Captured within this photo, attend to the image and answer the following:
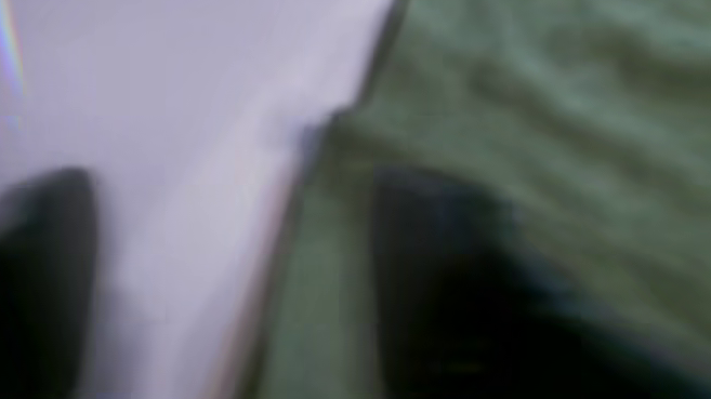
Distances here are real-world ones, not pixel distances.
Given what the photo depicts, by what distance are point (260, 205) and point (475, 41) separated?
0.111 metres

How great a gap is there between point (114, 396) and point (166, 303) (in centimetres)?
3.3

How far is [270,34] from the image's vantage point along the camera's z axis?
215 mm

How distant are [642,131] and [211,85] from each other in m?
0.181

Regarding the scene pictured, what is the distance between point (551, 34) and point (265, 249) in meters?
0.151

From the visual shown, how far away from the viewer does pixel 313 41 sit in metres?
0.220

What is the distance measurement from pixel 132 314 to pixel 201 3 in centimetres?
11.2

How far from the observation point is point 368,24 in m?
0.230

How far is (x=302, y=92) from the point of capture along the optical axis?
0.215m

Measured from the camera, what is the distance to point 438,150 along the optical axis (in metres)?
0.231

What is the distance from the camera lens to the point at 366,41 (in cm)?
22.9

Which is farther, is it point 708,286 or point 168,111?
point 708,286

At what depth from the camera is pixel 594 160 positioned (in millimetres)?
259

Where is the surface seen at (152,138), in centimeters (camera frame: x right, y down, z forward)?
(-6.9, -2.1, 19.1)

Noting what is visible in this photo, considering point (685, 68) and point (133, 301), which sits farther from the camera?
point (685, 68)

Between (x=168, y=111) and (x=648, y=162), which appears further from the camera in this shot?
(x=648, y=162)

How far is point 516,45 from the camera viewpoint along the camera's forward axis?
25.5 centimetres

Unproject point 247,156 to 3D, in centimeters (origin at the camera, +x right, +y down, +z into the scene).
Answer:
(-3.8, -1.5, 20.2)

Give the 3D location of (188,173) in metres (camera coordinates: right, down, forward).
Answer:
(-0.057, -0.009, 0.193)

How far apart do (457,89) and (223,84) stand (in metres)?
0.091

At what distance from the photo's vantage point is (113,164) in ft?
0.605
